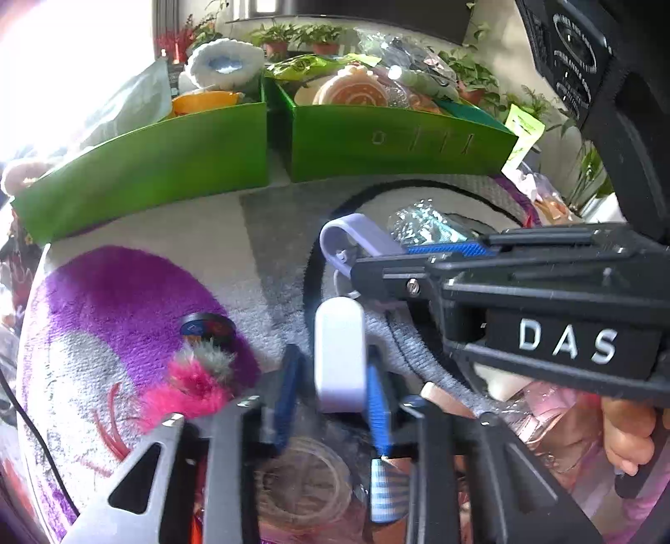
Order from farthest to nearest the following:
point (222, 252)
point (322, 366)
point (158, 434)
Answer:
point (222, 252) > point (322, 366) > point (158, 434)

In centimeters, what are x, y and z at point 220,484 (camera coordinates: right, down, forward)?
(-2.6, 4.6, 4.2)

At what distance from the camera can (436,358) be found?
0.411ft

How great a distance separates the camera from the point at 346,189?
200mm

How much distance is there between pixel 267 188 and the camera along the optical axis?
7.52 inches

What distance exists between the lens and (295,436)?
0.324 ft

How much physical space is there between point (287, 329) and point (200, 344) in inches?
1.79

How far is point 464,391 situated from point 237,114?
8.41 inches

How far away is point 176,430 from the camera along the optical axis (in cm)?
5.7

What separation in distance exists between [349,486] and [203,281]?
133 mm

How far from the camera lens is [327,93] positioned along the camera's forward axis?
148mm

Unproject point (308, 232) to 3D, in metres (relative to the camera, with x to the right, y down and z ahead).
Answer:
(-0.016, -0.036, 0.169)

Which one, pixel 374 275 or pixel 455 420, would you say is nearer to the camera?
pixel 455 420

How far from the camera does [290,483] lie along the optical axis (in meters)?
0.087

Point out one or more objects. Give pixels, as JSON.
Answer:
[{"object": "striped ribbon", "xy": [385, 490]}]

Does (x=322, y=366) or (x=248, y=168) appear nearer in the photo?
(x=322, y=366)

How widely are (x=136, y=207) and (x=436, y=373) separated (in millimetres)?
246

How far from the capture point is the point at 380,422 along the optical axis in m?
0.072
